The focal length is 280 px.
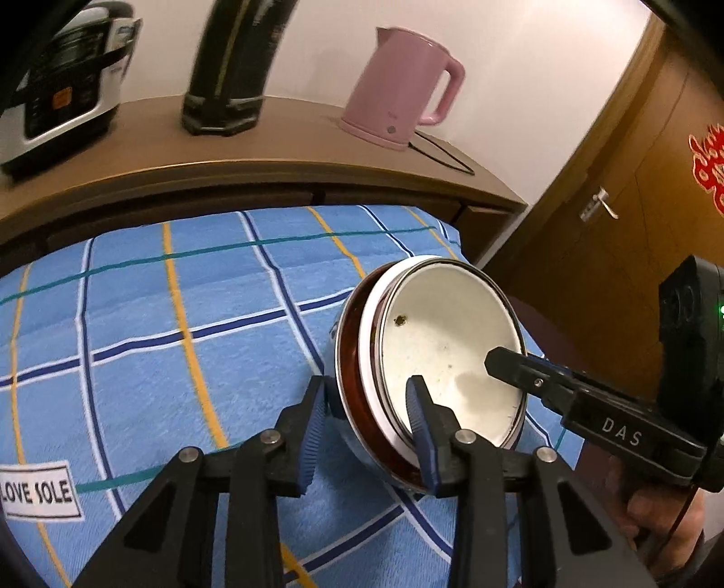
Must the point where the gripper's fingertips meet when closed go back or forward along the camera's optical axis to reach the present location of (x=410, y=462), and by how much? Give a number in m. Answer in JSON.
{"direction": "back", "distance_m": 0.035}

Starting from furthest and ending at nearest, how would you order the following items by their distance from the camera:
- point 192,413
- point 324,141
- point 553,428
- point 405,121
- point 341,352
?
point 405,121
point 324,141
point 553,428
point 192,413
point 341,352

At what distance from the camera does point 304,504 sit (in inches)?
4.94

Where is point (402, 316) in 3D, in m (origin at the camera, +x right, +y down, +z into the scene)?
(0.023, 0.004, 0.163)

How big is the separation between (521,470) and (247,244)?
0.245 meters

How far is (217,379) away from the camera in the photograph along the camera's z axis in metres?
0.150

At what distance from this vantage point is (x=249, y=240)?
23.0 cm

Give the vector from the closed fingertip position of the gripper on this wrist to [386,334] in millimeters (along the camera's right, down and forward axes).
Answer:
(13, -21, 26)

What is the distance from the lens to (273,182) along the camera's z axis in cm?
27.5

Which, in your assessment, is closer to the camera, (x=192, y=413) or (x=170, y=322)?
(x=192, y=413)

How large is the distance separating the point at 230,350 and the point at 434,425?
137 mm

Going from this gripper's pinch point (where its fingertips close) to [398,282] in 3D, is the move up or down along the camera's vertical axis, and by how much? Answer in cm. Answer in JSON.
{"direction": "up", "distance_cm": 4.8}

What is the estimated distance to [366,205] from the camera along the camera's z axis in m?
0.386

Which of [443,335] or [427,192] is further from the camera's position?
[427,192]

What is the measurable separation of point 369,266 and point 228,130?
242 millimetres

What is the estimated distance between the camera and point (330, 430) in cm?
16.2

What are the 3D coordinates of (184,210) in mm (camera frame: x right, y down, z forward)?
(-185, -104, 229)

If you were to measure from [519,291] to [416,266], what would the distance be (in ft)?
3.473

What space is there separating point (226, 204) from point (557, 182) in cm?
85.4

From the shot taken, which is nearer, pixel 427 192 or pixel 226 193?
pixel 226 193

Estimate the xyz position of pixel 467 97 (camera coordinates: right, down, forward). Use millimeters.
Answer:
(370, -767, 727)

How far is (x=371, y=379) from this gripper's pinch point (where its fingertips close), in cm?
2.9

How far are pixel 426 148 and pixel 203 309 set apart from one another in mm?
628

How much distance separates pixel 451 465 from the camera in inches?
2.71

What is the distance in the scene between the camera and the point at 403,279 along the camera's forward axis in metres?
0.125

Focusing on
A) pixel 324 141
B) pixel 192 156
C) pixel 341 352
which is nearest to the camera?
pixel 341 352

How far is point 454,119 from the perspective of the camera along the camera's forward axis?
2.625ft
